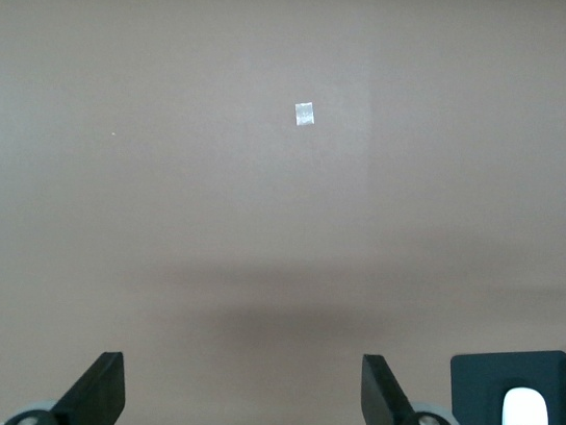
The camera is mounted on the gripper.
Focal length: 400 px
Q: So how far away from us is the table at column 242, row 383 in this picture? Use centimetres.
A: Approximately 60.1 cm.
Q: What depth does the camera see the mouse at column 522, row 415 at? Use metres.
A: I'd estimate 0.570 m.
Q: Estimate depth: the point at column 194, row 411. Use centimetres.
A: Depth: 60.8 cm.
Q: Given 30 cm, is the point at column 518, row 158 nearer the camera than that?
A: No.
